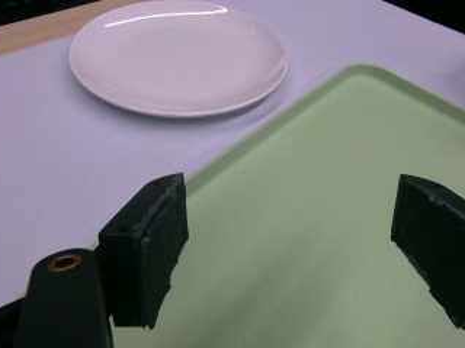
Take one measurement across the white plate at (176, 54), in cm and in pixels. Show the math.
Real span ≈ 20.2 cm
Edges: (69, 58), (286, 58)
Span in the image = 286 - 69 = 217 px
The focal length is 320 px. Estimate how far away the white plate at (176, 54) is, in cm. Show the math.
Distance from the camera = focal length * real span / span in the image = 320 * 20.2 / 217 = 29.8 cm
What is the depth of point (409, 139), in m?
0.288
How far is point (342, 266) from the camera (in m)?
0.202
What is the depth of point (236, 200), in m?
0.221
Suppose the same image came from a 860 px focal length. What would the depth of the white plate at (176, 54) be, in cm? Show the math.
Distance from the camera = focal length * real span / span in the image = 860 * 20.2 / 217 = 80.1 cm
